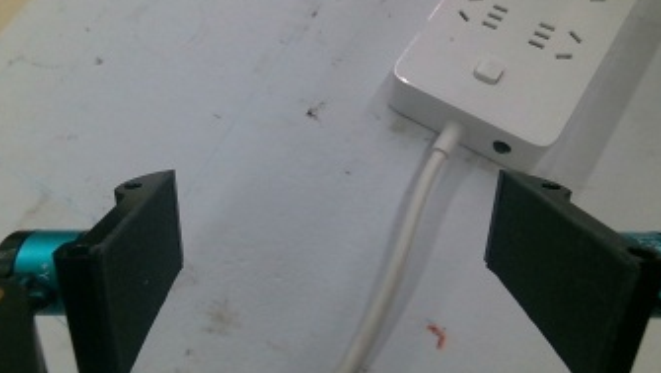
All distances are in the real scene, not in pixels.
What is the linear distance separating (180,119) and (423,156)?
5.77 inches

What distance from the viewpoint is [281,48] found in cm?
27.5

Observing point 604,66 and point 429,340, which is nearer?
point 429,340

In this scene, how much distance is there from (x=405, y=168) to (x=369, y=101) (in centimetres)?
4.7

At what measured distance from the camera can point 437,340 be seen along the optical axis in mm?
202

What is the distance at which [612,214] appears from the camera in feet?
0.727

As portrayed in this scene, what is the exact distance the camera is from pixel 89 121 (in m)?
0.263

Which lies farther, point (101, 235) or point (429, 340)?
point (429, 340)

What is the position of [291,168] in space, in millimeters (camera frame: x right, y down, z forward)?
(-23, -10, 241)

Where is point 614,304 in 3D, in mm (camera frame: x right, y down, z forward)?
(47, 20, 74)

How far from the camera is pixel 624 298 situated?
0.073 m

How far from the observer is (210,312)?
0.695 ft

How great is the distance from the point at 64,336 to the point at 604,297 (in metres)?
0.236

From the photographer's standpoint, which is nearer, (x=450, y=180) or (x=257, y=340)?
(x=257, y=340)

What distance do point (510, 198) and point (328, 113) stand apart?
0.524ft

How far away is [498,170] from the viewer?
0.234 m

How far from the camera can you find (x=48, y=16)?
0.302m

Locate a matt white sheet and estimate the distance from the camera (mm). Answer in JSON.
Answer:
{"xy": [253, 152], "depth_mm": 246}
